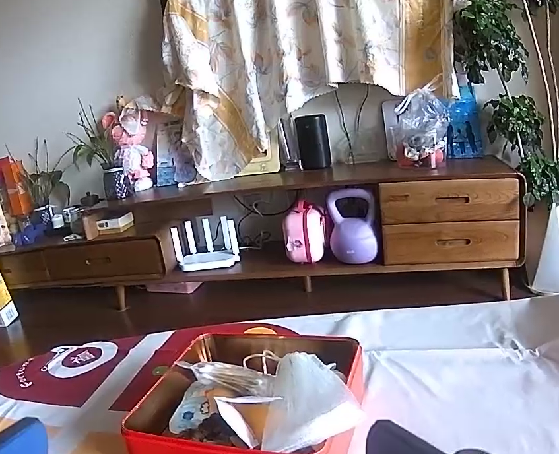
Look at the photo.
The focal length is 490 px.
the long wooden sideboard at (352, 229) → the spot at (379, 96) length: 2 feet
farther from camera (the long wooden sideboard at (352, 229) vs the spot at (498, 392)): The long wooden sideboard at (352, 229)
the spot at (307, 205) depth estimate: 6 feet
